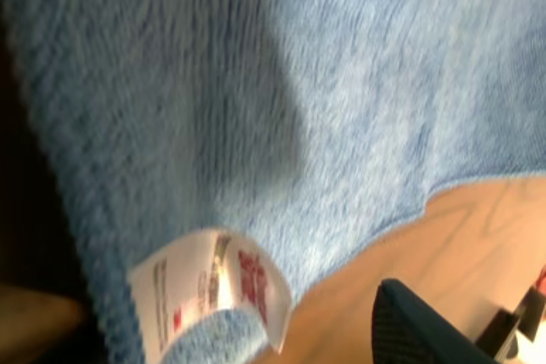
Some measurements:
gripper to the blue cloth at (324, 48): go left or go right?
Right, judging by the image.
tool tip to the white tag, distance please
approx 11 millimetres
Forward distance along the tool axis, fingertips to the blue cloth?
39 millimetres in the pointing direction.
Based on the wrist camera, what up or down move of the end effector aligns it with the blue cloth?
A correction of 43 millimetres up.
